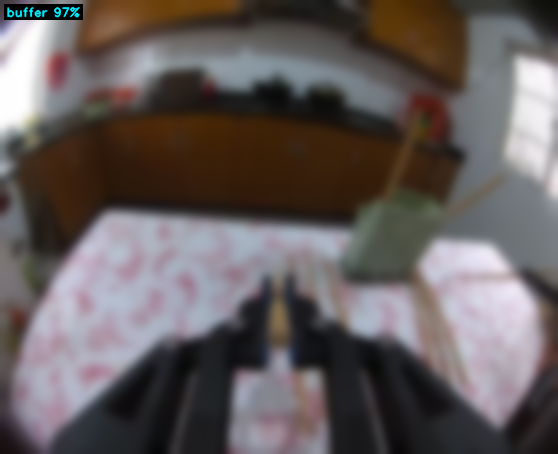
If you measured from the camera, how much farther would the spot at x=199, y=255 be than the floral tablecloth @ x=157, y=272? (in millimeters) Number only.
42
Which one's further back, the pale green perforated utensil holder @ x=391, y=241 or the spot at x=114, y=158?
spot at x=114, y=158
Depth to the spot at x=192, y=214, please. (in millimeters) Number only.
1485
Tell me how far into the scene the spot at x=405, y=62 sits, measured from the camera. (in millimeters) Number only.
1232
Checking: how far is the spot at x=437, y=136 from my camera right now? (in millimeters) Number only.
1413
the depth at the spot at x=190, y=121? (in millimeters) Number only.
1146
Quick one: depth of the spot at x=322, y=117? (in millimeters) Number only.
1219
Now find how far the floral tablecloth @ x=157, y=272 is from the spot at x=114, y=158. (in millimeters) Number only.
1510
